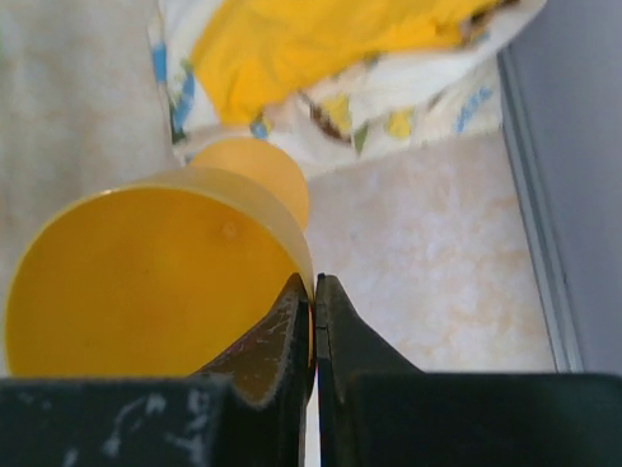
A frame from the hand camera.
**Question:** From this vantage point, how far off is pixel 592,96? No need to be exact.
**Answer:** 44 cm

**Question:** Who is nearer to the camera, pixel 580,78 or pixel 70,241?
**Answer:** pixel 70,241

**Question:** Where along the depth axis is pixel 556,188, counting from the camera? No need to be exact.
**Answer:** 50 cm

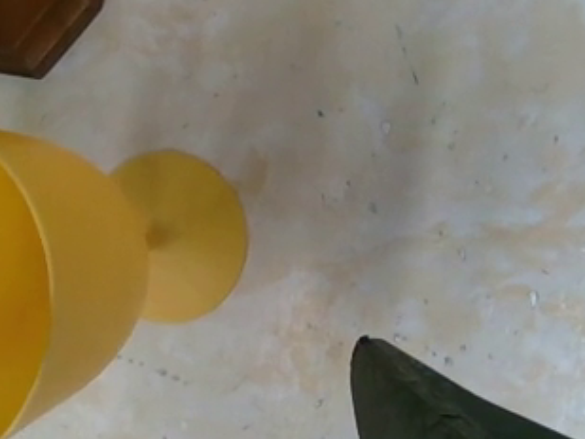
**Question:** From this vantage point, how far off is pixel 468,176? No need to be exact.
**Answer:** 29 cm

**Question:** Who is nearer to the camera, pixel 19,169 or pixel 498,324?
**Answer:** pixel 19,169

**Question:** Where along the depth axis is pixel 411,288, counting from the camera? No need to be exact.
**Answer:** 30 cm

